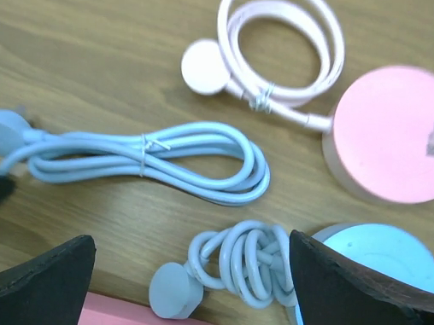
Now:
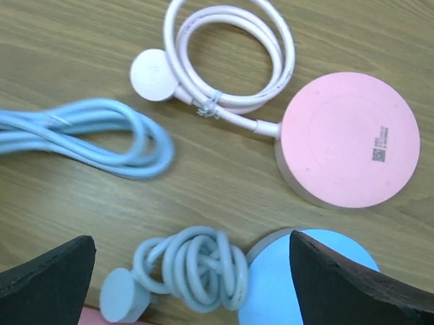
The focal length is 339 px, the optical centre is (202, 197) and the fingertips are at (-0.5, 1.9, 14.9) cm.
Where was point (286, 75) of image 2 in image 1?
[336, 69]
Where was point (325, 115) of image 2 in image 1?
[379, 109]
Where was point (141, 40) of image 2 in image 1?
[186, 34]
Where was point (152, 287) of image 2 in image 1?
[208, 281]
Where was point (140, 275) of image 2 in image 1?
[196, 269]
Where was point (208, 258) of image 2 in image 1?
[263, 253]
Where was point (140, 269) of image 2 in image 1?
[196, 264]
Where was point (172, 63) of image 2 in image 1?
[225, 56]
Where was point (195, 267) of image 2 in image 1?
[252, 261]
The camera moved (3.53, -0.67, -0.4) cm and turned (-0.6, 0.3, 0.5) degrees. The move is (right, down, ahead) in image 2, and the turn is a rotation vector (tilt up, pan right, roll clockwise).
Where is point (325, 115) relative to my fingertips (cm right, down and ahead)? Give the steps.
Match in image 1: (379, 109)
Lens distortion: small
With the camera's turn undone = (379, 109) rotated by (0.6, -0.3, -0.5) degrees = (376, 104)
Parallax in x = 376 − 325 = 51 px
Pixels from centre = 376 − 202 = 174 px
Depth = (focal length × move right − pixels from centre × move ahead) ÷ parallax = (339 × 3.53 − 174 × (-0.4)) ÷ 51 = (1196.67 − (-69.6)) ÷ 51 = 1266.27 ÷ 51 = 24.8 cm
Right of the camera = (x − centre x) × depth ÷ focal length = (325 − 202) × 24.8 ÷ 339 = 9.0 cm
Down from the camera = (y − centre y) × depth ÷ focal length = (115 − 197) × 24.8 ÷ 339 = -6.0 cm
From the fingertips = (right, down, depth) − fingertips = (9.0, -6.0, 24.8) − (-0.5, 1.9, 14.9) = (9.5, -7.9, 9.9) cm
Would closing now pinch that exact spot? no
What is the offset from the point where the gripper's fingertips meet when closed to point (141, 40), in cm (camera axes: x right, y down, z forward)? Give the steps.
Match in image 1: (186, 34)
Lens distortion: small
With the camera's turn undone = (186, 34) rotated by (0.6, -0.3, -0.5) degrees = (183, 30)
Parallax in x = 183 − 141 = 42 px
Pixels from centre = 183 − 202 = -19 px
Depth = (focal length × move right − pixels from centre × move ahead) ÷ parallax = (339 × 3.53 − (-19) × (-0.4)) ÷ 42 = (1196.67 − 7.6) ÷ 42 = 1189.07 ÷ 42 = 28.3 cm
Right of the camera ≈ -5.1 cm
Down from the camera ≈ -13.3 cm
From the fingertips = (right, down, depth) − fingertips = (-5.1, -13.3, 28.3) − (-0.5, 1.9, 14.9) = (-4.6, -15.2, 13.4) cm
Would closing now pinch that exact spot? no
